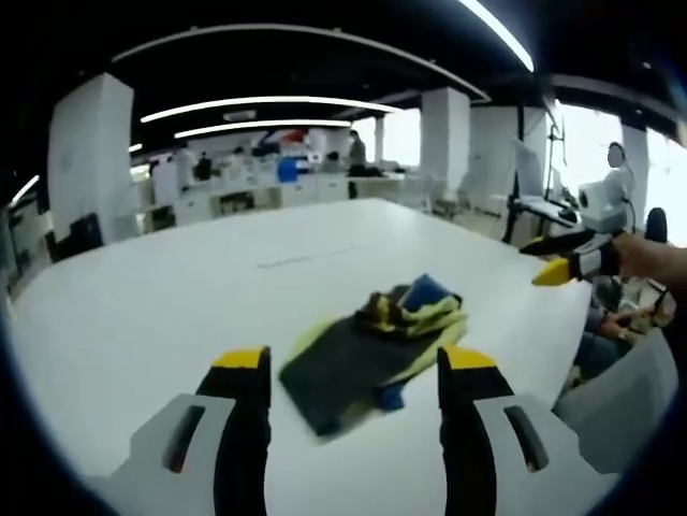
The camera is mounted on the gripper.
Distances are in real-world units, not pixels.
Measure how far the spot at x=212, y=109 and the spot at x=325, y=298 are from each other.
The Euclidean distance from the spot at x=212, y=109 to the spot at x=325, y=298 measures 20.1 feet.
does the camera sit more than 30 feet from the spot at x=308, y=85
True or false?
False
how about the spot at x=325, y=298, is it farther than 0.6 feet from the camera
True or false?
True
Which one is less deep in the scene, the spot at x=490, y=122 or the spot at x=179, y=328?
Between the spot at x=490, y=122 and the spot at x=179, y=328, the one closer to the camera is the spot at x=179, y=328.
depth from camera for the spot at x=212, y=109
Looking through the camera, the spot at x=212, y=109 is about 13.1 feet away.
